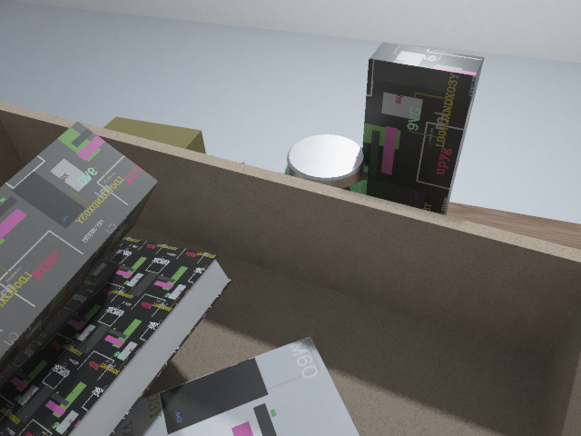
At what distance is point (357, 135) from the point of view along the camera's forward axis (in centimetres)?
228.3

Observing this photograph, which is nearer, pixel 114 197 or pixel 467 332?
pixel 114 197

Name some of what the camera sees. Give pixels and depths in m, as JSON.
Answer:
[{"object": "box", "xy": [21, 262], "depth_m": 0.272}]

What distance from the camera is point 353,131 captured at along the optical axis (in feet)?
7.595

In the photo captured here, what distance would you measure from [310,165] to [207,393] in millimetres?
210

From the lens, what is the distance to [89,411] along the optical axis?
0.918 feet

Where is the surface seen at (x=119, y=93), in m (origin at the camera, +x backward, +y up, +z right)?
(-2.715, 0.720, -0.985)

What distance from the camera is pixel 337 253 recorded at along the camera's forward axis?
1.349 ft

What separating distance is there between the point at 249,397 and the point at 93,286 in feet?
0.498

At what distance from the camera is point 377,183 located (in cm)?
47.7

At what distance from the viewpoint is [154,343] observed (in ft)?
1.025

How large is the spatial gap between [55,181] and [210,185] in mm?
151

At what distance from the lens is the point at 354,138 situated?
226.6 cm

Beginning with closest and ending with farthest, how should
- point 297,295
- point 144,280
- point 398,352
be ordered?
1. point 144,280
2. point 398,352
3. point 297,295

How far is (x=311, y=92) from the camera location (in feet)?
8.635

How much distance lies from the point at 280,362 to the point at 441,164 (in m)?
0.230

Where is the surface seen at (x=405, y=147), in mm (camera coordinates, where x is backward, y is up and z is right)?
(-434, 66, 108)

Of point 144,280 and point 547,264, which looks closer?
point 547,264
